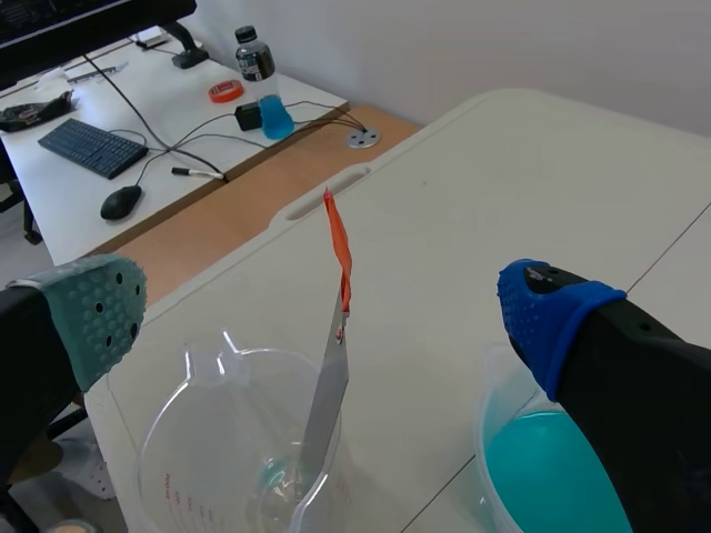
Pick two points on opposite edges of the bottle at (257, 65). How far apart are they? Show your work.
Real size: about 22.2 cm
Opposite edges: (244, 26), (281, 138)
Size in the image = sqrt((281 - 244)^2 + (138 - 26)^2) = 118 px
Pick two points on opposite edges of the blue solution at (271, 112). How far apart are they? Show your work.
Real size: about 9.1 cm
Opposite edges: (263, 97), (284, 138)
Size in the image = sqrt((284 - 263)^2 + (138 - 97)^2) = 46 px
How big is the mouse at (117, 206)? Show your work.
Real size: about 9.4 cm
Opposite edges: (105, 219), (138, 186)
Size in the image = sqrt((138 - 105)^2 + (219 - 186)^2) = 47 px
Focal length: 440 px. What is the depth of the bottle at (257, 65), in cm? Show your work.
Distance = focal length * real size / size in the image = 440 * 22.2 / 118 = 82.8 cm
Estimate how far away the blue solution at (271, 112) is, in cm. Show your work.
Distance = focal length * real size / size in the image = 440 * 9.1 / 46 = 87.0 cm
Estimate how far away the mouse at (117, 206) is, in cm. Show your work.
Distance = focal length * real size / size in the image = 440 * 9.4 / 47 = 88.0 cm
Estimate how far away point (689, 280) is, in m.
0.305
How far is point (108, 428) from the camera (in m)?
0.301
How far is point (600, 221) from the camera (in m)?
0.355
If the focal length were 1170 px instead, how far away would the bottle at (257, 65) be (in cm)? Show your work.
Distance = focal length * real size / size in the image = 1170 * 22.2 / 118 = 220.1 cm
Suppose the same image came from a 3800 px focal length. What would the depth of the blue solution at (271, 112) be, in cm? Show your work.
Distance = focal length * real size / size in the image = 3800 * 9.1 / 46 = 751.7 cm
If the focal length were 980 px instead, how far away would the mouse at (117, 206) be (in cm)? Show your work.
Distance = focal length * real size / size in the image = 980 * 9.4 / 47 = 196.0 cm
